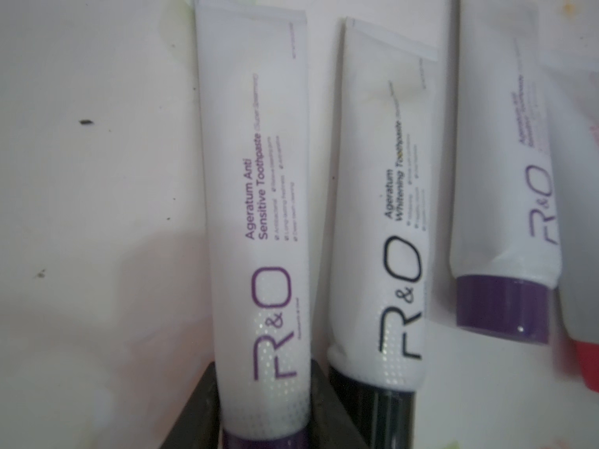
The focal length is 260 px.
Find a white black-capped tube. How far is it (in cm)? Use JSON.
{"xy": [382, 265], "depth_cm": 8.8}
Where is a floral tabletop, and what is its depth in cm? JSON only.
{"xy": [19, 204], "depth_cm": 9.1}
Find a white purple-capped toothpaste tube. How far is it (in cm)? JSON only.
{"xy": [255, 183], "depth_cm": 8.5}
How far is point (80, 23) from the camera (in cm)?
10.0
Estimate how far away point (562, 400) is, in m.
0.116
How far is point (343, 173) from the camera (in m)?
0.103
